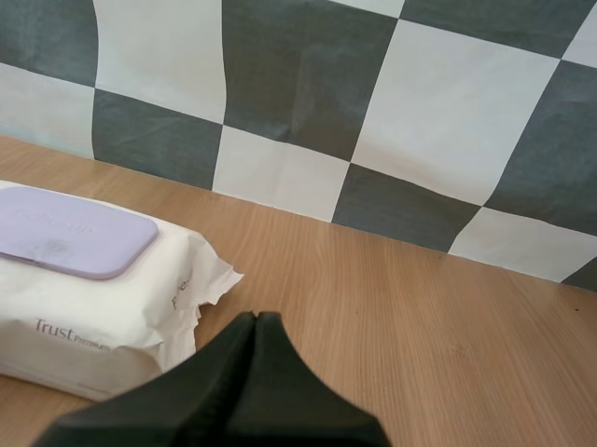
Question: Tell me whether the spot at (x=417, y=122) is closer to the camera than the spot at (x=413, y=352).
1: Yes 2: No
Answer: 2

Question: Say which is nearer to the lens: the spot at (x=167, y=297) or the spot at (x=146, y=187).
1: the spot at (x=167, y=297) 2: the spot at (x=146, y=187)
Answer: 1

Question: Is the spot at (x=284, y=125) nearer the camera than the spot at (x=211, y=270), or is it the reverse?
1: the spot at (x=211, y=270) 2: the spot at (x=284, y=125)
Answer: 1

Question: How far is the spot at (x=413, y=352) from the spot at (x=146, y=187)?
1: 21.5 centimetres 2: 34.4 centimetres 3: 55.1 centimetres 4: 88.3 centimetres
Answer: 2

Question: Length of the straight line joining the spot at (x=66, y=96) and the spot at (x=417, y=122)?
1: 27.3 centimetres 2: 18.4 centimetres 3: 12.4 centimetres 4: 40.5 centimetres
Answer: 4

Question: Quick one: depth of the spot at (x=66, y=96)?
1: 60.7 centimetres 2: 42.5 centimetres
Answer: 2

